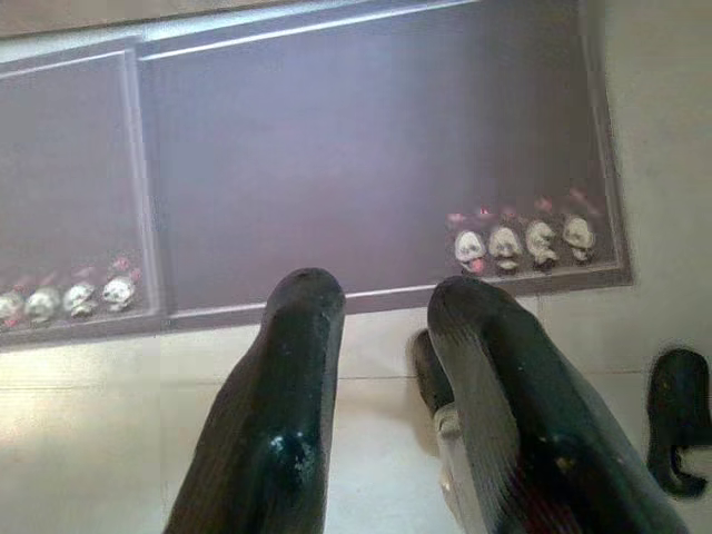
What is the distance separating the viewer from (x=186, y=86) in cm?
69.6

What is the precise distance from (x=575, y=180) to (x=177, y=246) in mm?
590

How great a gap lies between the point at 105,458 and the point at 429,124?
0.720 m

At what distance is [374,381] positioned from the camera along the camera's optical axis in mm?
658

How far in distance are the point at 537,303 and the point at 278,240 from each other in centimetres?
38.2

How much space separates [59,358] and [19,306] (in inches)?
4.23

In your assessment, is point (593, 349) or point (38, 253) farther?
point (38, 253)

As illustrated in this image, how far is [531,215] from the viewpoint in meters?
0.633

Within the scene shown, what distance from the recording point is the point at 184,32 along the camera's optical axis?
2.293ft

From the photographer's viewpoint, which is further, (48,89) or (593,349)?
(48,89)

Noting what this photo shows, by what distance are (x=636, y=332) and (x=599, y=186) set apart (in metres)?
0.207

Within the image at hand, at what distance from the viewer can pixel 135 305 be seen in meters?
0.700

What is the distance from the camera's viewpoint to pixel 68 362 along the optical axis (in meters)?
0.720

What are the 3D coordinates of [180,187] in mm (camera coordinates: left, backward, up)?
(273, -693, 120)

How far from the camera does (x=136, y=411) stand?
706mm

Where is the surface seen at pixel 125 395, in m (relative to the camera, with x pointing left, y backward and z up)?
(0.367, -0.709, -0.204)

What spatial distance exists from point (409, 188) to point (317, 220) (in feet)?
0.466

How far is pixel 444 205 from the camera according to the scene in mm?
646

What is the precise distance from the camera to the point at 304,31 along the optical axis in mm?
677

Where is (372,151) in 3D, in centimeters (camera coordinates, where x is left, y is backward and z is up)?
(-1.9, -65.9, 16.6)

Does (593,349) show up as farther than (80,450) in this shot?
No
